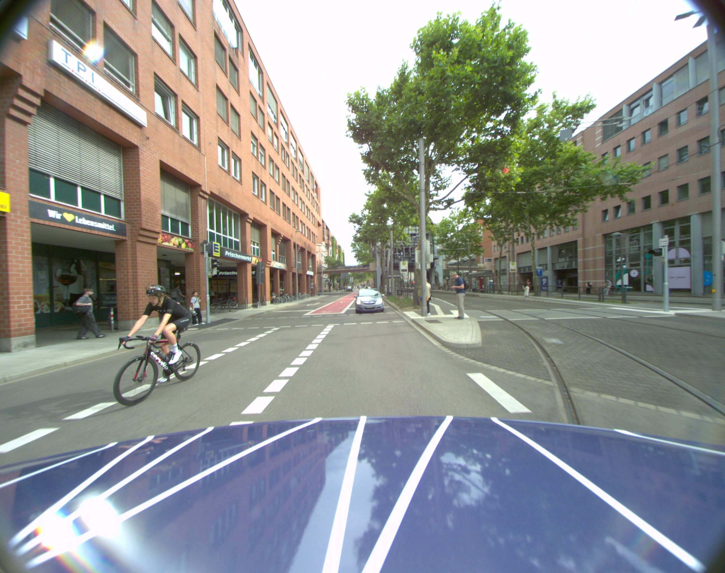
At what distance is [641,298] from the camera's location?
22.2 meters

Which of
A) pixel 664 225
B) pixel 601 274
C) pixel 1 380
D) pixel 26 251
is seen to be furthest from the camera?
pixel 601 274

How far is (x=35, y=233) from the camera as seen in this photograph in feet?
26.3

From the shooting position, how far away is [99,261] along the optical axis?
1290cm

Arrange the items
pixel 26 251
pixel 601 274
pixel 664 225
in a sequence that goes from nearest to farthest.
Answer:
pixel 26 251 < pixel 664 225 < pixel 601 274

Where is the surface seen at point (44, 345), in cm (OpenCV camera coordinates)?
(-1045, 183, 833)

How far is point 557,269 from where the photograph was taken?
3818 cm

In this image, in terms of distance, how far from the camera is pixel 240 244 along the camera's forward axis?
19814mm

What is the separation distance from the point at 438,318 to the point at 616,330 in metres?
6.14

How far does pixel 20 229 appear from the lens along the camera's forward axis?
279 inches

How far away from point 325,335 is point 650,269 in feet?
112

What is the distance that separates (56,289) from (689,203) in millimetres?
42331

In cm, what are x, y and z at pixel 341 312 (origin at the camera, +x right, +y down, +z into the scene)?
(-155, 155, 1744)

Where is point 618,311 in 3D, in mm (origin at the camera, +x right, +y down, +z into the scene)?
(13098, 1148, 13125)

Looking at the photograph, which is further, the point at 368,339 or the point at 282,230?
the point at 282,230

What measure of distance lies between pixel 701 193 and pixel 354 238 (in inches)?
1467

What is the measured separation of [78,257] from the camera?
1194 centimetres

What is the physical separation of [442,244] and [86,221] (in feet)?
149

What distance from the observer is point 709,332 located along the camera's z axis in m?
7.75

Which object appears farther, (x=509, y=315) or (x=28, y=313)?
(x=509, y=315)

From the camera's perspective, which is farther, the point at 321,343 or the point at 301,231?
the point at 301,231

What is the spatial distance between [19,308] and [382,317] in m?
12.3

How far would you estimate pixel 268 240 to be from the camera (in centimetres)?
2359
